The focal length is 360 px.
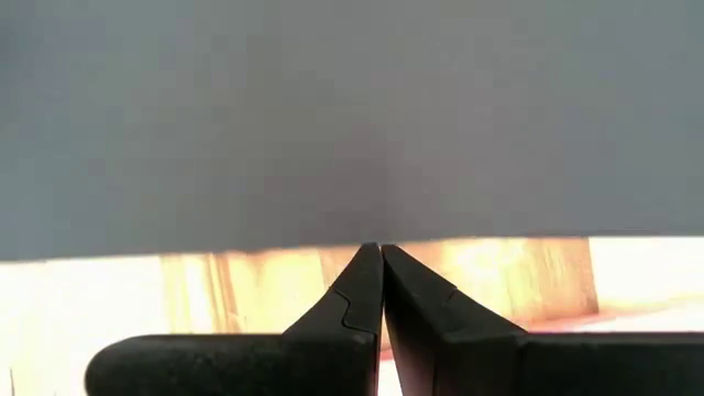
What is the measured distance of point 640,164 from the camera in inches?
4.58

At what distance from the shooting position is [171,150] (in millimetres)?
118

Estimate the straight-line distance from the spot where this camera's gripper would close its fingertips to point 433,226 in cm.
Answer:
2.1

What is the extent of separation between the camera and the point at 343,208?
117 mm

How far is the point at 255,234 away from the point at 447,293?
69mm

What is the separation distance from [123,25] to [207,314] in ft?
0.326

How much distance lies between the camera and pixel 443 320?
0.062m

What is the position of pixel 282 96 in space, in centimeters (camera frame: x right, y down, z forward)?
(-2.2, -3.3, 11.7)

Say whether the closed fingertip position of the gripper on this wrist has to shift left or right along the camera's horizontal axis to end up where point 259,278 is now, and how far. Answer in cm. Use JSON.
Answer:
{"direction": "left", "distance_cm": 4.1}

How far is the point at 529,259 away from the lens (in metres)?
0.117

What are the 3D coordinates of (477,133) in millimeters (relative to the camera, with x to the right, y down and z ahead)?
(42, -21, 117)

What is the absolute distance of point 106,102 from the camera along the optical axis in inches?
4.62

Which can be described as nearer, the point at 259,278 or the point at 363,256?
the point at 363,256

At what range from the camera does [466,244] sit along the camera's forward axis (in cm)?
11.7

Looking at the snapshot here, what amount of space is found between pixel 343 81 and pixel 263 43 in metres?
0.029

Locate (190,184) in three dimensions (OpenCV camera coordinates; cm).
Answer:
(-5.3, -0.5, 11.8)

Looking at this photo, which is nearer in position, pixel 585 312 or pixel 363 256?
pixel 363 256

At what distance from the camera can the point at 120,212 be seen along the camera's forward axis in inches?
4.66

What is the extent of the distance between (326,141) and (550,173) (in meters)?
0.074

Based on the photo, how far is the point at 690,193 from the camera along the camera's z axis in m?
0.116

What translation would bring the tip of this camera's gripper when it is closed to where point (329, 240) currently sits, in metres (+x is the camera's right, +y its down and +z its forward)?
(-0.017, -0.005, 0.009)

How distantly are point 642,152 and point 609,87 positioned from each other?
0.024m

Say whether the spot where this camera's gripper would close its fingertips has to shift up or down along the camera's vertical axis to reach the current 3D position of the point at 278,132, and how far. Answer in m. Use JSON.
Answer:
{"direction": "up", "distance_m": 0.040}

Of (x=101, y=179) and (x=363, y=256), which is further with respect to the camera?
(x=101, y=179)

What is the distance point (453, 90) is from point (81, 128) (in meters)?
0.124
